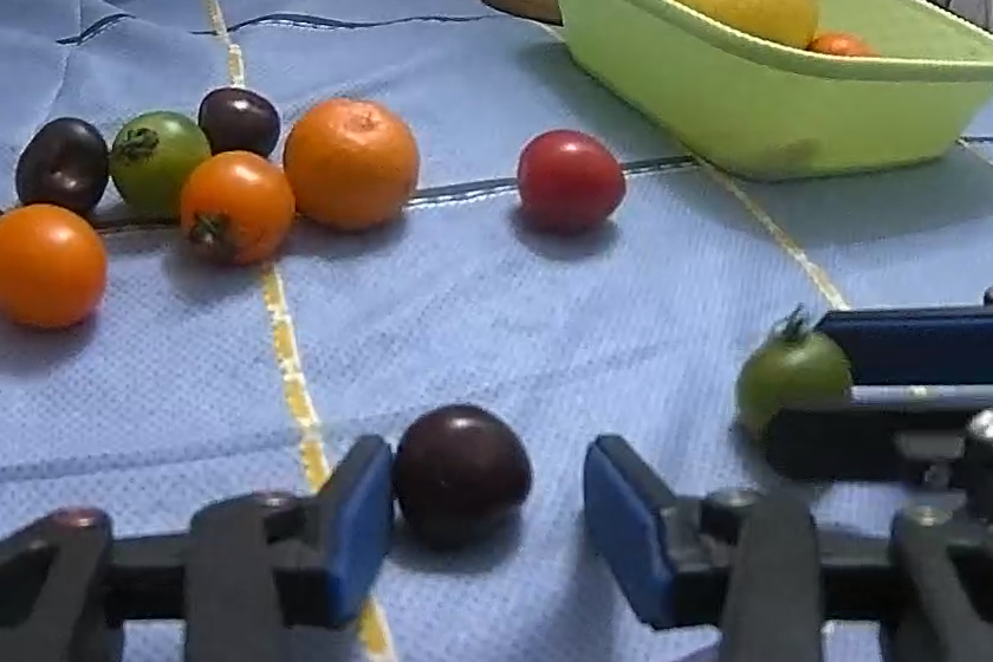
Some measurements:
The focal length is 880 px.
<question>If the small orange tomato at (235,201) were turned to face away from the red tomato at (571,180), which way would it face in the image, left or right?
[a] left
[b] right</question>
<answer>[a]</answer>
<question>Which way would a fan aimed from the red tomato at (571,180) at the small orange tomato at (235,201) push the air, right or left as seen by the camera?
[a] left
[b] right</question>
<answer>[a]</answer>
